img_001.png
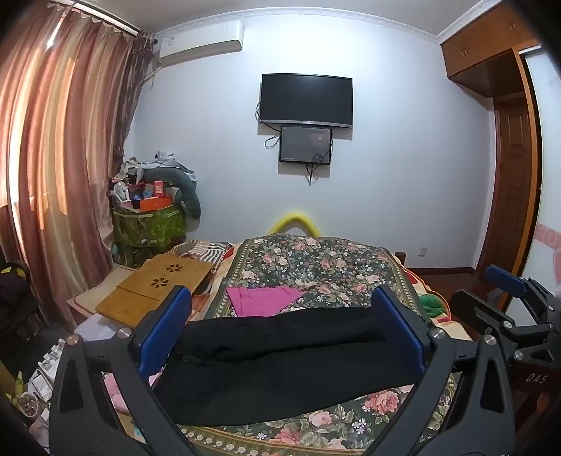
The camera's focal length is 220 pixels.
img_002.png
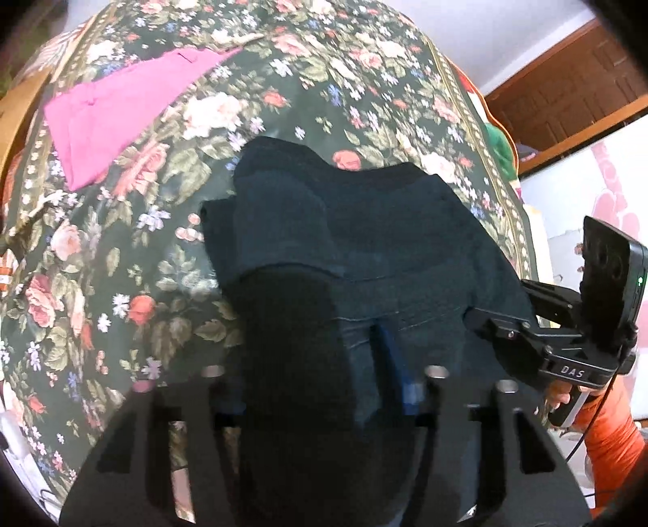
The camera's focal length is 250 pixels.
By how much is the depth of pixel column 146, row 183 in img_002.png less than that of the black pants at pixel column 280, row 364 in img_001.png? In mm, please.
213 mm
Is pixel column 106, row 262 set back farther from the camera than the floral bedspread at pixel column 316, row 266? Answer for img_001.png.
yes
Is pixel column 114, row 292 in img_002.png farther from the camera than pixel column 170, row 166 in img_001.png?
no
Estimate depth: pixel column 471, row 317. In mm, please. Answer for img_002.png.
143 mm
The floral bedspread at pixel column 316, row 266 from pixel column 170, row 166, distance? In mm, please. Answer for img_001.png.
1425 mm
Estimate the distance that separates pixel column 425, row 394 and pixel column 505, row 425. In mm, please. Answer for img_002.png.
30 mm
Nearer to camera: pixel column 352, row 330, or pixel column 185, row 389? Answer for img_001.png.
pixel column 185, row 389
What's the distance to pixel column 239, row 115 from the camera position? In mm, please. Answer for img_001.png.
1599 mm
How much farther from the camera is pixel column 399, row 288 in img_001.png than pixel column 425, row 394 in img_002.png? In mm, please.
622 mm
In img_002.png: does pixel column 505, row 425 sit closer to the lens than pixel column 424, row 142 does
yes
